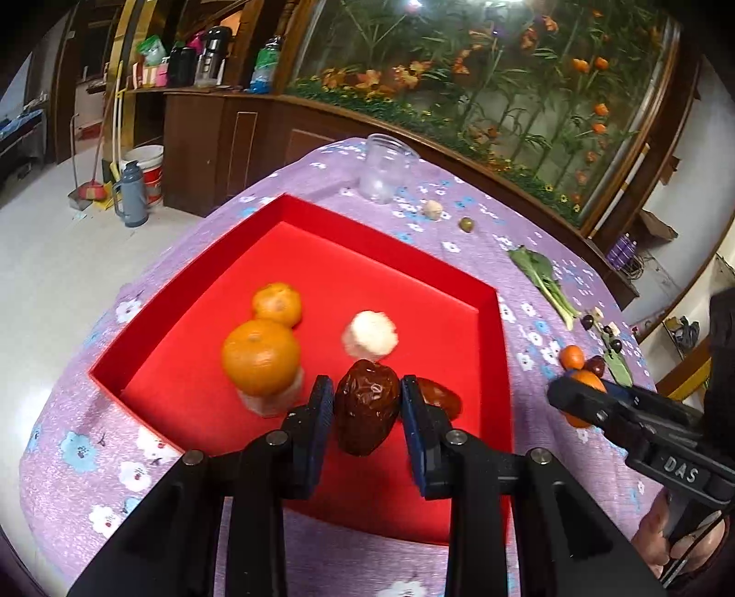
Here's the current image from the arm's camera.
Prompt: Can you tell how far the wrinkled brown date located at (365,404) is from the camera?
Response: About 106 mm.

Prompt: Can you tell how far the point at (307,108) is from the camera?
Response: About 1050 mm.

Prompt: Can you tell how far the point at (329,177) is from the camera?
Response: About 378 mm.

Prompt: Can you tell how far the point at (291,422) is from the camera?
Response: About 88 mm.

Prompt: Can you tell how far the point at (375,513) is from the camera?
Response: About 125 mm.

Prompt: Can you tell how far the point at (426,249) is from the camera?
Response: About 333 mm.

